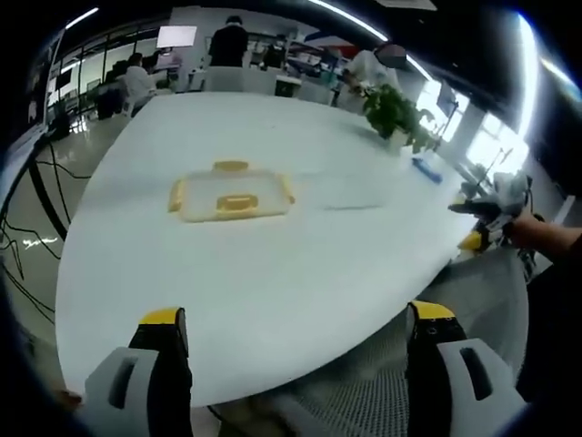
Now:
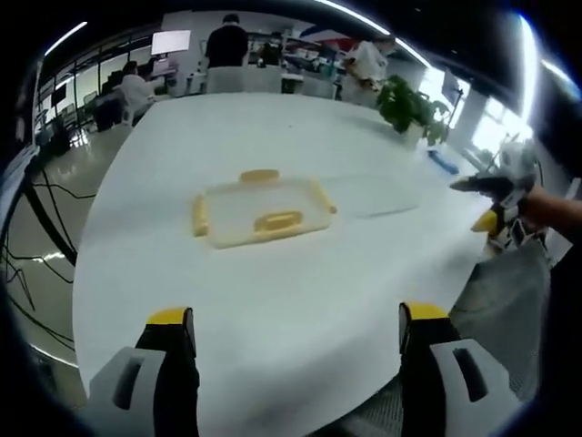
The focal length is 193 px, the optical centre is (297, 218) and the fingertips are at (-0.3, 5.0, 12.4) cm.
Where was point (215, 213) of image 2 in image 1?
[189, 193]
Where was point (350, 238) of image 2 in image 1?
[305, 225]
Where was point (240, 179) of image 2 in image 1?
[213, 167]
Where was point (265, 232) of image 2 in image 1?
[225, 211]
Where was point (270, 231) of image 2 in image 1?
[230, 211]
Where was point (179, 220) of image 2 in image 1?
[159, 198]
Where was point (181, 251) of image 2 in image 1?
[156, 222]
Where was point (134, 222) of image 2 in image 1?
[122, 198]
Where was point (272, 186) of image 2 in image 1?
[241, 175]
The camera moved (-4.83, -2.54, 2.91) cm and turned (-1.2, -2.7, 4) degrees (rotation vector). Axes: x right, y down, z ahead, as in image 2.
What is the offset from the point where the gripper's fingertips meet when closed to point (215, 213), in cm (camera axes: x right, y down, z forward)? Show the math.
In image 1: (189, 193)
Lens distortion: too large to triangulate
Depth ≈ 25.2 cm
Right of the camera ≈ -11.3 cm
Down from the camera ≈ -0.6 cm
From the fingertips = (right, down, depth) − fingertips = (-11.3, -0.6, 25.2) − (-0.3, 5.0, 12.4) = (-11.0, -5.6, 12.8) cm
Between the fingers? no
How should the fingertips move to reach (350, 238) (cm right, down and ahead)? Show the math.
In image 1: (305, 225)
Lens distortion: small
Without the rotation = (305, 225) rotated by (1.2, 2.7, -4) degrees = (314, 220)
Disparity in x = 314 − 350 = -36 px
Pixels from centre = 314 − 297 = 17 px
Depth = (focal length × move right − pixels from centre × move ahead) ÷ disparity = (193 × (-4.83) − 17 × 2.91) ÷ (-36) = (-932.19 − 49.47) ÷ (-36) = -981.66 ÷ (-36) = 27.3 cm
Right of the camera ≈ 7.8 cm
Down from the camera ≈ 3.0 cm
From the fingertips = (right, down, depth) − fingertips = (7.8, 3.0, 27.3) − (-0.3, 5.0, 12.4) = (8.1, -2.0, 14.9) cm
Between the fingers? no
